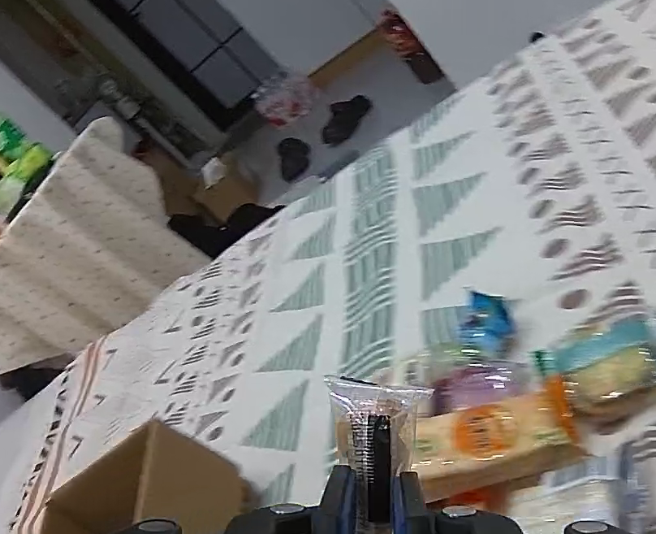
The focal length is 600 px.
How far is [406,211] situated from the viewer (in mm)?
555

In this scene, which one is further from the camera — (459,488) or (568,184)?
(568,184)

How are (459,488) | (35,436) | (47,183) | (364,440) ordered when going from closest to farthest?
(364,440), (459,488), (35,436), (47,183)

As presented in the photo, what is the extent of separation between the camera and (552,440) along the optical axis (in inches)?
9.85

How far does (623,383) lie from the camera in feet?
0.84

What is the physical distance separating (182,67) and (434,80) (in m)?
1.95

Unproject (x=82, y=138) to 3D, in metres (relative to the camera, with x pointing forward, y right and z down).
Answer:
(1.135, -0.495, -0.266)

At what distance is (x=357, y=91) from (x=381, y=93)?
0.19 meters

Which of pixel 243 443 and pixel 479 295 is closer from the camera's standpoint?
pixel 479 295

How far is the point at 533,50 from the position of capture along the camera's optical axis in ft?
1.92

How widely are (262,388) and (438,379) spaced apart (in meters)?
0.22

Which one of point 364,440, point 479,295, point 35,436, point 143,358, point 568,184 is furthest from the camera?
point 35,436

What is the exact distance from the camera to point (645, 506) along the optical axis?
21.5cm

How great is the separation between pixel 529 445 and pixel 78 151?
3.537 ft

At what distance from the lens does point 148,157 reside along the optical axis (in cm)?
230.6

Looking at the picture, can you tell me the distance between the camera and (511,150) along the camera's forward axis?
0.49 meters

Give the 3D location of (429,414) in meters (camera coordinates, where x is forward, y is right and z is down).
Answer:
(0.331, 0.057, 0.083)

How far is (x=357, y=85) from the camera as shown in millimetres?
2467

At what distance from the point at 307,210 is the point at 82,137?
2.195ft

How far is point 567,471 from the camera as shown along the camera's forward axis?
234 millimetres

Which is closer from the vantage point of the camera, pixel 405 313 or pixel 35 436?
pixel 405 313

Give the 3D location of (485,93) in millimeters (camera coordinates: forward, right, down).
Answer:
(600, 161, -183)

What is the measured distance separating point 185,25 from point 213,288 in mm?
2914
